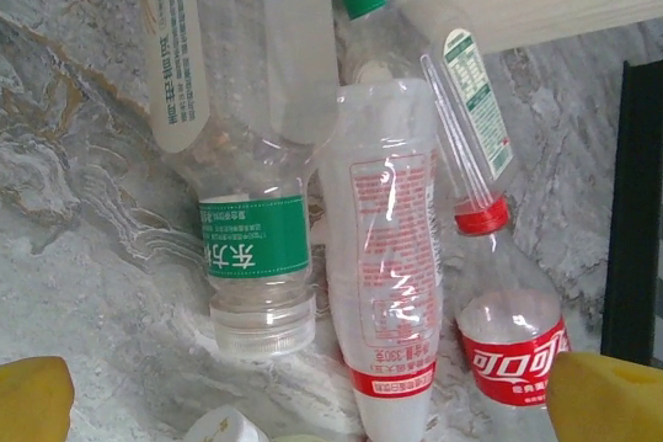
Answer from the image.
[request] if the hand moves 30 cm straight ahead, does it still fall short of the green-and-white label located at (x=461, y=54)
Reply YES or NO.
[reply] NO
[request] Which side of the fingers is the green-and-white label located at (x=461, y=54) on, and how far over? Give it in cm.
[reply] For the green-and-white label located at (x=461, y=54): 7.6 cm to the right.
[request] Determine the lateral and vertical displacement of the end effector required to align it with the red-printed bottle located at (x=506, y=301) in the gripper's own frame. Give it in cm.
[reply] To center the red-printed bottle located at (x=506, y=301) on the tool axis, the gripper moves 11.8 cm to the right and 10.3 cm down.
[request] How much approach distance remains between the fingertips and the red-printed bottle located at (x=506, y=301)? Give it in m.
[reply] Around 0.162 m forward.
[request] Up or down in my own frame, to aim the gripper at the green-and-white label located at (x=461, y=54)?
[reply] In the gripper's own frame, pointing straight at the green-and-white label located at (x=461, y=54) requires the gripper to move up.
